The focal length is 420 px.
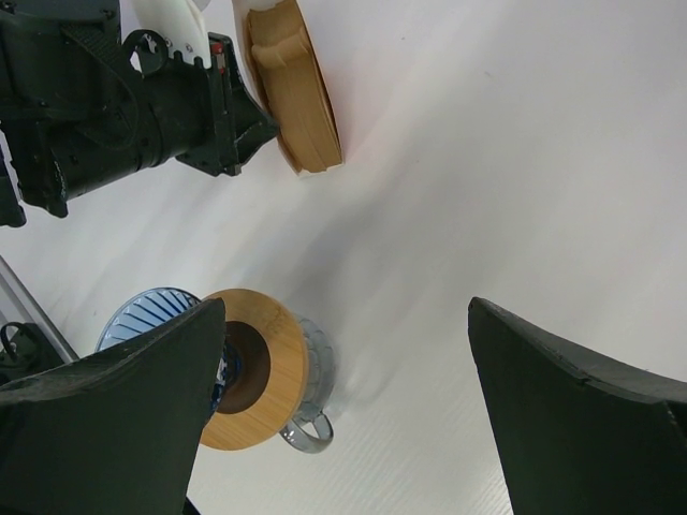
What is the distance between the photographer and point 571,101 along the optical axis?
39.3 cm

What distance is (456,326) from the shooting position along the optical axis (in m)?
0.378

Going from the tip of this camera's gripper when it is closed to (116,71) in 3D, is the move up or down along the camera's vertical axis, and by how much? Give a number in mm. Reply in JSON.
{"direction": "up", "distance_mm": 117}

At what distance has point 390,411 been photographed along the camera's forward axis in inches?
14.87

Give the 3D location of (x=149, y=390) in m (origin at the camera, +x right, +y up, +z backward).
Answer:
(-0.045, -0.029, -0.093)

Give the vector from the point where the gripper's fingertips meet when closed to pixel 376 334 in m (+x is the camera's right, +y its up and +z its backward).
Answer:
(0.027, -0.053, -0.248)

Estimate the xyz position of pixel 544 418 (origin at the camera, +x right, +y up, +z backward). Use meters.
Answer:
(0.043, -0.035, -0.091)

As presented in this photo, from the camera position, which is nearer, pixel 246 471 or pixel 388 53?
pixel 246 471

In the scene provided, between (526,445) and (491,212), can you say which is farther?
(491,212)

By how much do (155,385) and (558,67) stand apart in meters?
0.452

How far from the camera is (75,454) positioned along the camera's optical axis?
0.225 feet

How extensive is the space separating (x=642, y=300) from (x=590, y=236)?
65 mm

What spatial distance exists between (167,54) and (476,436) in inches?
14.86

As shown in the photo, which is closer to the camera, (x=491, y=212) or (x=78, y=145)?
(x=78, y=145)

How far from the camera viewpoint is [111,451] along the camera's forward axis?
79 millimetres

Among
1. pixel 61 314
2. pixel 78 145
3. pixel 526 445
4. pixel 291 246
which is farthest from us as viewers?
pixel 61 314

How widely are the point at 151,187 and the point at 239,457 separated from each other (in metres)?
0.338

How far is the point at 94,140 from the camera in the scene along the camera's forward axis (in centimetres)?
23.9

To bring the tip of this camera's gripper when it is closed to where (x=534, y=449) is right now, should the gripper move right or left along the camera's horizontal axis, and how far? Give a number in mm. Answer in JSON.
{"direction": "right", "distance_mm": 44}

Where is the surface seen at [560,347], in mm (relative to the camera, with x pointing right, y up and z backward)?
(49, -20, -96)

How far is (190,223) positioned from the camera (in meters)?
0.493

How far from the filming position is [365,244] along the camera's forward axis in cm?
42.2

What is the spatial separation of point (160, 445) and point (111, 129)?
0.212 metres

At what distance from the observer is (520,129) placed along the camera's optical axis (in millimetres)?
402

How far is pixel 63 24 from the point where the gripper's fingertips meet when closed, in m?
0.183

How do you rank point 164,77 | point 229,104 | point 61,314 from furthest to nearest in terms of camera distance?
1. point 61,314
2. point 229,104
3. point 164,77

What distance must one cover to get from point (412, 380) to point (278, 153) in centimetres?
28.6
